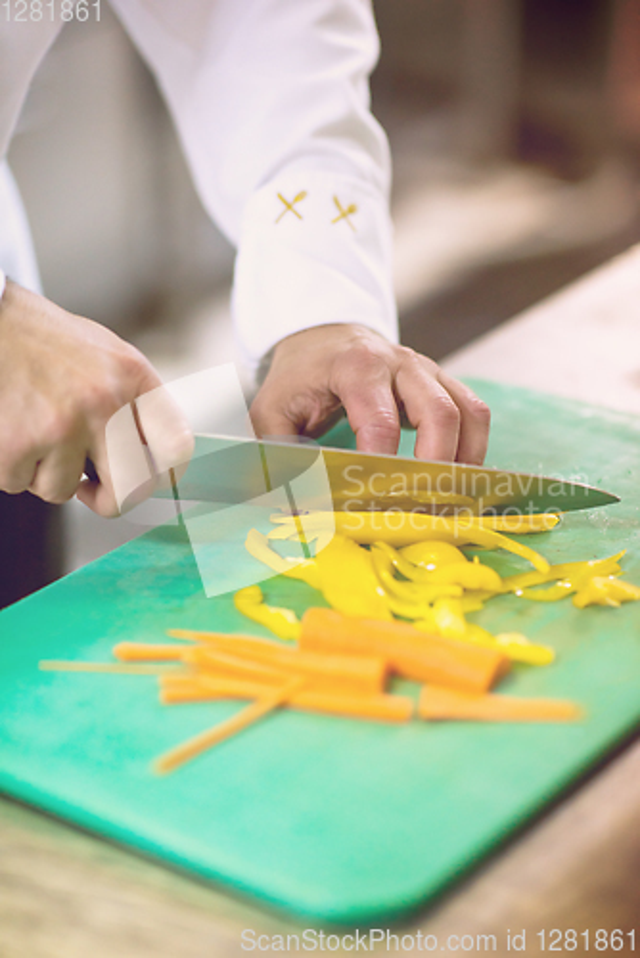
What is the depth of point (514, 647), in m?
0.925
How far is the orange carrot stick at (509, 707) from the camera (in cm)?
89.8
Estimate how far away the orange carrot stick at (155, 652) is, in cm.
94.4
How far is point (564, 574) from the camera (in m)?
0.987
